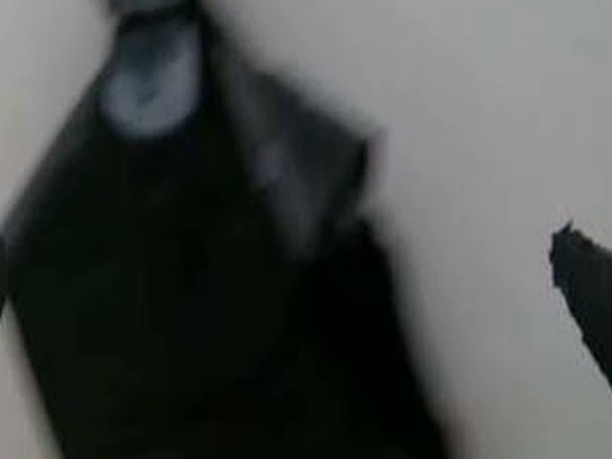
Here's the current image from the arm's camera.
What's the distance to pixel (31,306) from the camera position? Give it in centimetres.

44.3 centimetres

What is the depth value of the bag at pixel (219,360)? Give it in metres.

0.464 metres

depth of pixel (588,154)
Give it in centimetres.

43.4 centimetres

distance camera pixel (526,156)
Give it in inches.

17.2 inches

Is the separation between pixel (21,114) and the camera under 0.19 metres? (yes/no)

no

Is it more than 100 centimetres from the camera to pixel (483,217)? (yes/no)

no

